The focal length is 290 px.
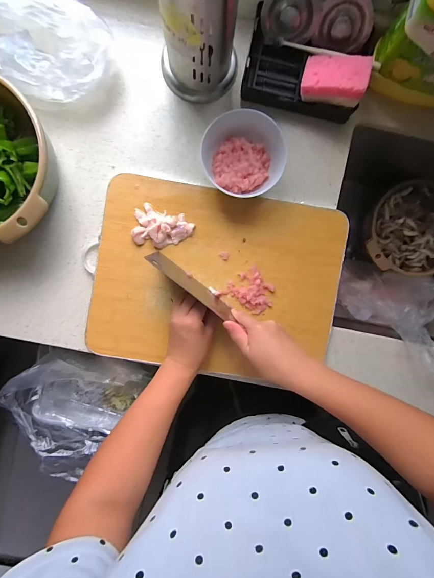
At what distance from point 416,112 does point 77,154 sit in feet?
1.876

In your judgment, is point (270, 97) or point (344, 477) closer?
point (344, 477)

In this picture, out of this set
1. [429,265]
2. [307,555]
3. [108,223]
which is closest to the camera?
[307,555]

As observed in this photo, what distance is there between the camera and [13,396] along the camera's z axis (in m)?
0.486

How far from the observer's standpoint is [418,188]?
0.658 meters

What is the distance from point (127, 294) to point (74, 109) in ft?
1.017

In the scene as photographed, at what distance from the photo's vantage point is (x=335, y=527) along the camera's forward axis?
203 millimetres

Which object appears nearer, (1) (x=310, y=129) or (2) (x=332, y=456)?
(2) (x=332, y=456)

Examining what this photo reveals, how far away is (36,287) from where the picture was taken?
1.594 ft

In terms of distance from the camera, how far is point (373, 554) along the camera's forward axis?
184 mm

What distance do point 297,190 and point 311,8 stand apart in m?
0.251

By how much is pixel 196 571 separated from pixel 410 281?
0.661 metres

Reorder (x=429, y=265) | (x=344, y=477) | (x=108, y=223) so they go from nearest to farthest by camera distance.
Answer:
(x=344, y=477) → (x=108, y=223) → (x=429, y=265)

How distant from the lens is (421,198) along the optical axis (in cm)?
66.5

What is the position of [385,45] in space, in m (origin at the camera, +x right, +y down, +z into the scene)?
(0.242, -0.352, 0.429)

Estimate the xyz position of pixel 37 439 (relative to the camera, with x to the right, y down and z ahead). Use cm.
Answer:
(-30.0, 25.2, 48.3)

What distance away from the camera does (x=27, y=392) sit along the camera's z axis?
522mm

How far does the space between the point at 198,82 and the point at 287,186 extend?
0.209m

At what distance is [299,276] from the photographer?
0.490m

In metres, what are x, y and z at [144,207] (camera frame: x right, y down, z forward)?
(-0.116, -0.131, 0.469)

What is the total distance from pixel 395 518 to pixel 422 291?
21.89 inches

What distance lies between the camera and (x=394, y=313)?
1.760 ft

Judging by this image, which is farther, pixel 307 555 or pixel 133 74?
pixel 133 74
